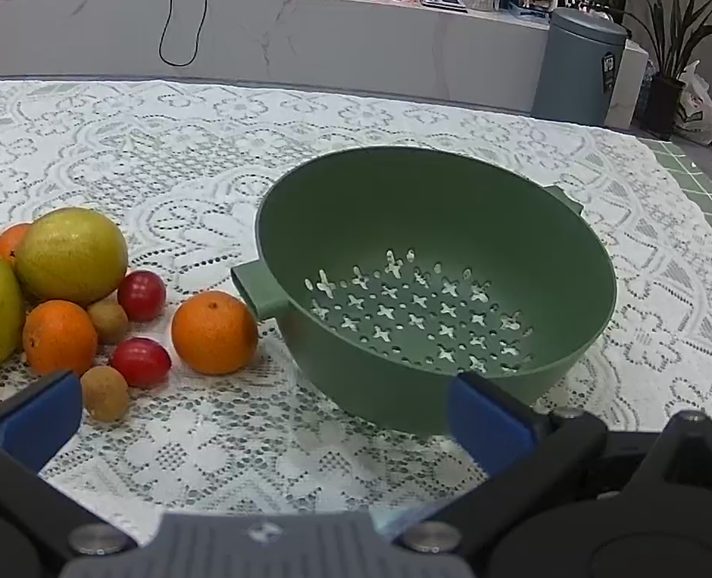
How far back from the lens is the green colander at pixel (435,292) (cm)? about 39.0 centimetres
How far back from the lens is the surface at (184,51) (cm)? about 169.4 centimetres
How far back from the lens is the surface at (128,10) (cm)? about 158.8 centimetres
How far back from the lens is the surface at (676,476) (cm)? about 8.0 centimetres
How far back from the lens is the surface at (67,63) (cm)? about 168.3 centimetres
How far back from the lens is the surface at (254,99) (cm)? about 62.4 centimetres
